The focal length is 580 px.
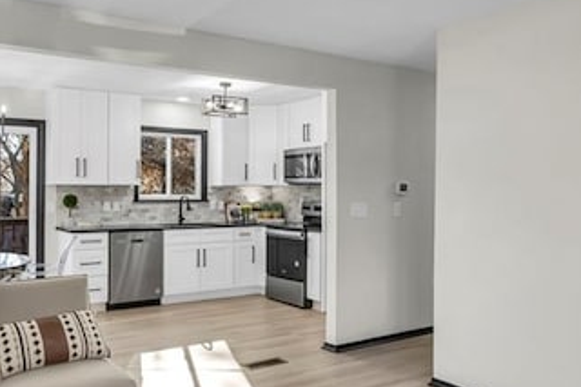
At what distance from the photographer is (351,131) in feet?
16.3

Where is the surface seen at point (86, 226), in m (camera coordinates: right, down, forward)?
(-2.39, 0.38, 6.65)

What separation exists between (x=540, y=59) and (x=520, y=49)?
16 centimetres

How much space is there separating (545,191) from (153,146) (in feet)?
16.7

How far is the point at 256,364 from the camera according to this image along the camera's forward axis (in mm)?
4521

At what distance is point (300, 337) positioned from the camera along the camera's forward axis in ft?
17.6

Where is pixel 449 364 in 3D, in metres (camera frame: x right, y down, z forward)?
(1.08, 1.17, 4.07)

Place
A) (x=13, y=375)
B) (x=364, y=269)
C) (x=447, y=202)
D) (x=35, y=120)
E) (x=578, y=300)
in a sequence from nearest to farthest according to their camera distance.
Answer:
(x=13, y=375) < (x=578, y=300) < (x=447, y=202) < (x=364, y=269) < (x=35, y=120)

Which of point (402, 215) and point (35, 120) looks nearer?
point (402, 215)

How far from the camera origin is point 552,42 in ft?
11.3

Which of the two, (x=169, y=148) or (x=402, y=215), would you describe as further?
(x=169, y=148)

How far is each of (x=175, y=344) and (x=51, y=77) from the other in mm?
2935

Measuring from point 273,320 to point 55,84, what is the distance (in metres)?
3.44

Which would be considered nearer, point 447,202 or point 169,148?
point 447,202

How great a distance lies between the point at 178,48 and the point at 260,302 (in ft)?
12.5

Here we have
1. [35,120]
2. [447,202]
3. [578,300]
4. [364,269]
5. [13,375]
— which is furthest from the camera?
[35,120]

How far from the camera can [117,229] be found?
252 inches

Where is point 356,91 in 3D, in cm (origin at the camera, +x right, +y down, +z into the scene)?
(56, -88, 501)

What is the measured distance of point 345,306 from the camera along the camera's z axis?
4.88 m

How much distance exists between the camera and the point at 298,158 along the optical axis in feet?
23.5

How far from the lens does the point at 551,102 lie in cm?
346

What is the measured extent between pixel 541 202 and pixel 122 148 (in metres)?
4.76

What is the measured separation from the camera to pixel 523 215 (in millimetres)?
3612
